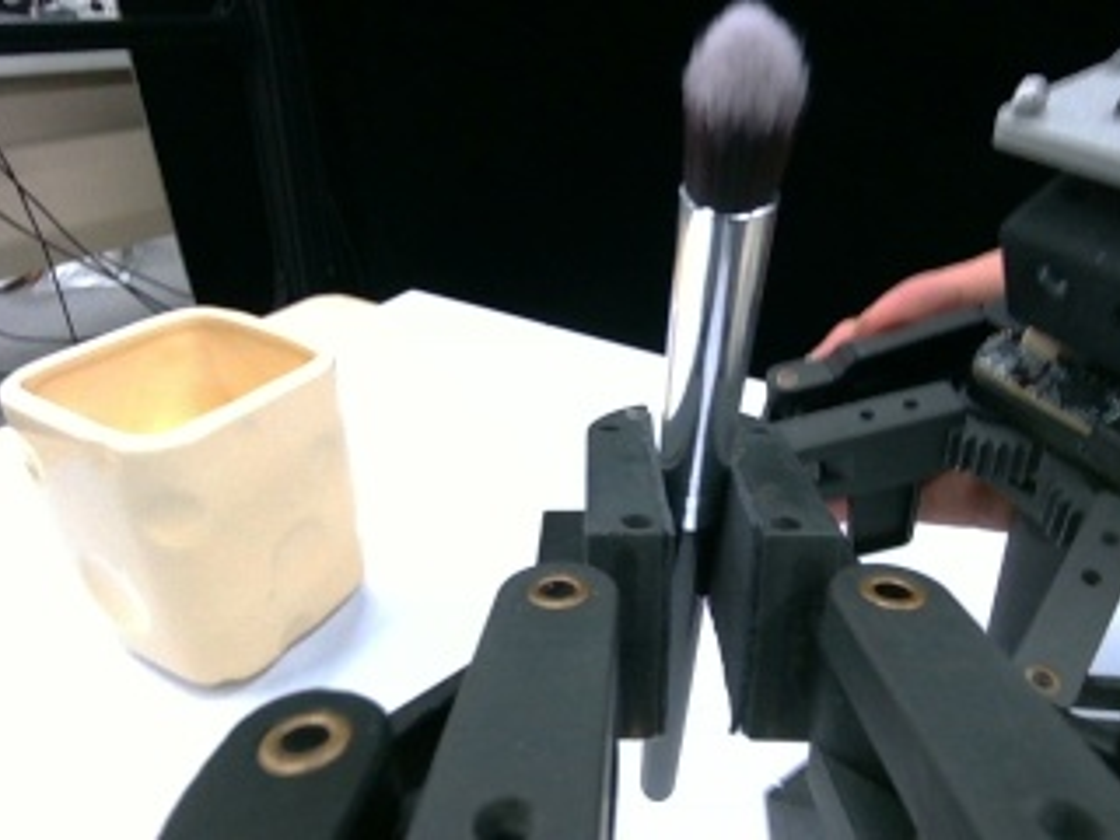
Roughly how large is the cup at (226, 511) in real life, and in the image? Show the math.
Physical size ≈ 13.0 cm
Opposite edges: (139, 324), (288, 644)
Apparent size = sqrt((288 - 139)^2 + (644 - 324)^2) = 353 px
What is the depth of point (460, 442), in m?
0.423
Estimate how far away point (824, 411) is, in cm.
18.6
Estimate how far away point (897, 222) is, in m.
0.844
